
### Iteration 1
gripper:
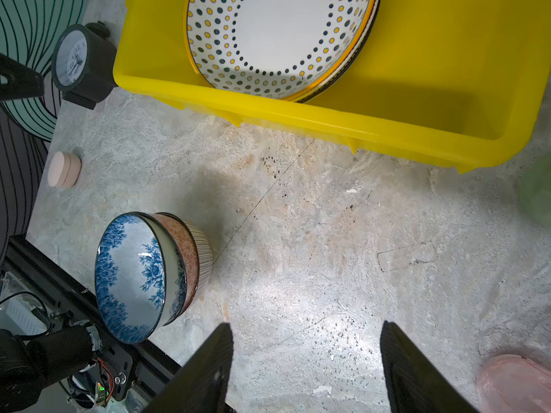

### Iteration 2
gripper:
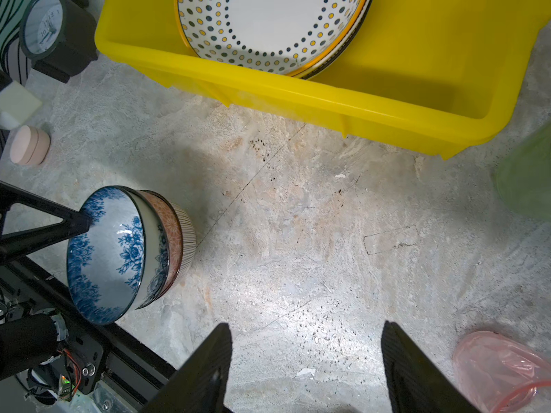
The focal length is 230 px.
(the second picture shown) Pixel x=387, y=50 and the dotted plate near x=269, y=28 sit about 12.9 cm from each other.
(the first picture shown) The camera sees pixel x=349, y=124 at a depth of 15.3 cm.
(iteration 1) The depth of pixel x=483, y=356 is 18.5 cm.
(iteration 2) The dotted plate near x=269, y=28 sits 25.3 cm from the camera.
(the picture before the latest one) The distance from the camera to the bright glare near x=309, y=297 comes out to 26.1 cm.
